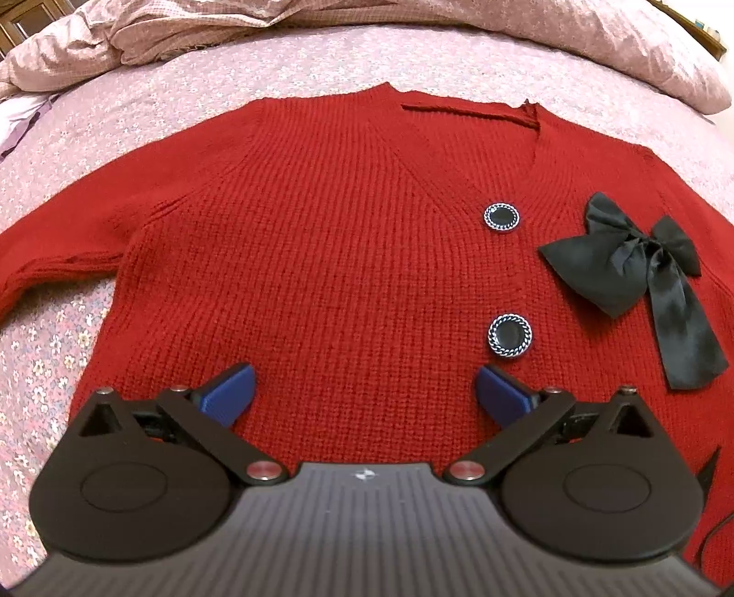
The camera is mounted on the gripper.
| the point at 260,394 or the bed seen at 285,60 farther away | The bed seen at 285,60 |
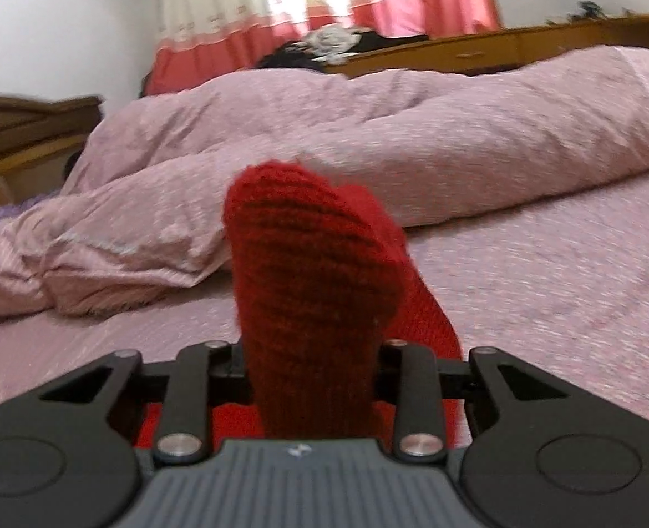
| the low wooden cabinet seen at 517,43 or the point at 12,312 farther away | The low wooden cabinet seen at 517,43 |
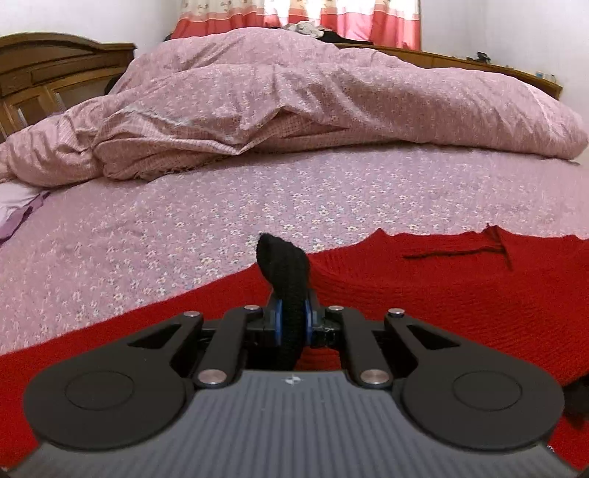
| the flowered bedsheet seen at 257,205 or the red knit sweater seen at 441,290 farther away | The flowered bedsheet |
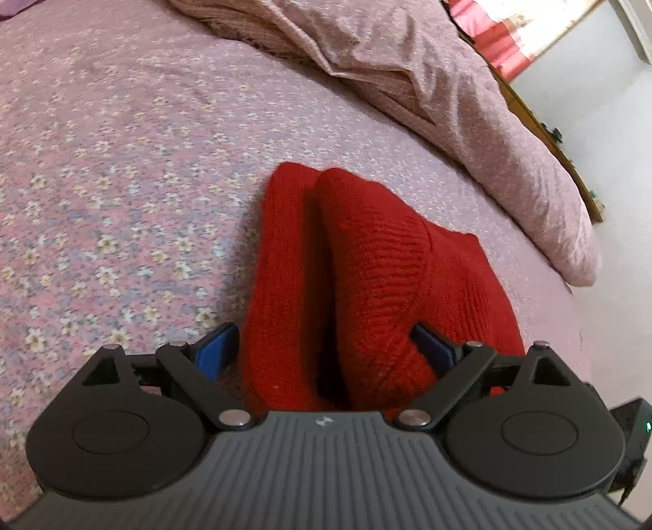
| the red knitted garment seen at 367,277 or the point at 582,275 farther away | The point at 582,275 |
